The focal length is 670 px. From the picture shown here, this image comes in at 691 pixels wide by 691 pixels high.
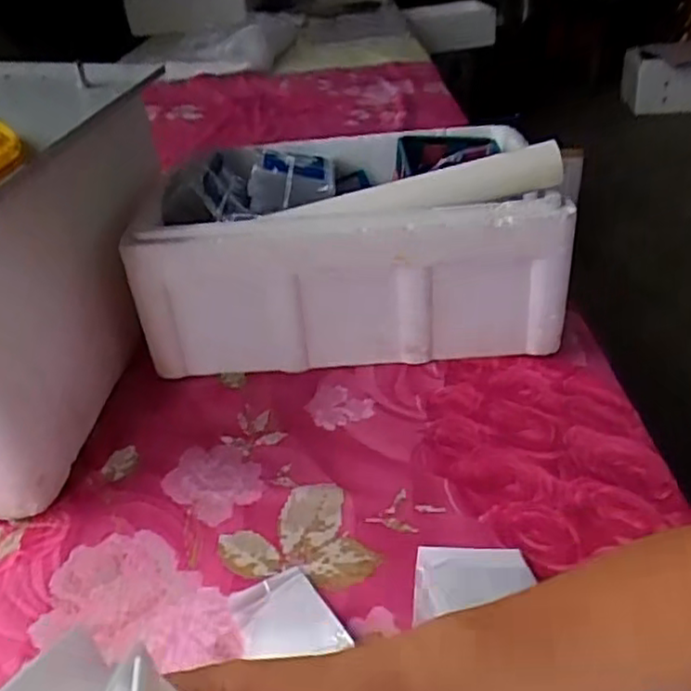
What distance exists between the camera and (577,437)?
0.556 meters

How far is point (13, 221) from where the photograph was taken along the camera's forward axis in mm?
493

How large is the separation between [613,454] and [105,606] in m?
0.398

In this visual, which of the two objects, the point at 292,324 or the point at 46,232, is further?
the point at 292,324

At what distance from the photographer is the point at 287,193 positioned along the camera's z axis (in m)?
0.681

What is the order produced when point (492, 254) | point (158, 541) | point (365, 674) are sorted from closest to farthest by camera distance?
point (365, 674)
point (158, 541)
point (492, 254)

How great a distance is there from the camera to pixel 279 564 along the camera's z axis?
0.478m

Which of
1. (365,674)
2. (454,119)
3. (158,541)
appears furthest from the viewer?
(454,119)

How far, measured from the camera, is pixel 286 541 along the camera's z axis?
1.612ft

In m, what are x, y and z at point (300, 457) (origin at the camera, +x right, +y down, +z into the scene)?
(-0.037, 0.093, 0.558)

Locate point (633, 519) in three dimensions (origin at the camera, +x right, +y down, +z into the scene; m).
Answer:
(0.209, 0.126, 0.487)

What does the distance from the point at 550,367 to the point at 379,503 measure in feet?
0.734

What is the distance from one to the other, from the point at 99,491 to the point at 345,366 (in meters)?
0.244

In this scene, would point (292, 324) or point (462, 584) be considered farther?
point (292, 324)

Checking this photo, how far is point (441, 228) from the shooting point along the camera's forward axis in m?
0.567

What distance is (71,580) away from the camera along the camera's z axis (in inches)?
18.78

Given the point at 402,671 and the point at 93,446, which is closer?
the point at 402,671

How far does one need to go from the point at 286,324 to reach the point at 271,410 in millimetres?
79

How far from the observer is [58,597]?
1.528 ft

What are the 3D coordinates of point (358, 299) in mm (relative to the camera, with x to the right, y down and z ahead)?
(12, -41, 597)

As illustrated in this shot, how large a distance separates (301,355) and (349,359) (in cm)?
4.6

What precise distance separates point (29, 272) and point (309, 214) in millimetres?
230

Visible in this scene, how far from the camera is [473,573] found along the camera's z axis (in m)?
0.451
